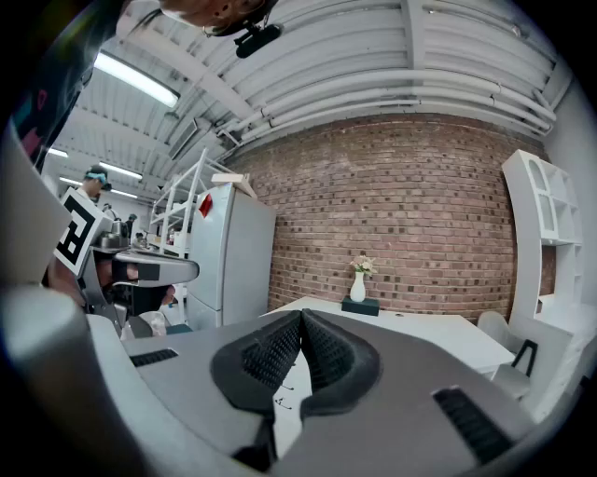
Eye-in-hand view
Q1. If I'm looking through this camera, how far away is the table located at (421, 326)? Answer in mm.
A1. The table located at (421, 326) sits about 593mm away.

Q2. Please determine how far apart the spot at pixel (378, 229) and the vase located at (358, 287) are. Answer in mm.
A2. Looks like 467mm.

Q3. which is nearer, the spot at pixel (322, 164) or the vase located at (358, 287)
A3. Closer: the vase located at (358, 287)

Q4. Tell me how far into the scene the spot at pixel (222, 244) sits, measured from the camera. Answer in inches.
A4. Close to 33.9in.

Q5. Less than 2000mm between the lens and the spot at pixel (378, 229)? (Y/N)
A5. Y.

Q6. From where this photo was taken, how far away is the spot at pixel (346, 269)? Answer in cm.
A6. The depth is 108.1cm.

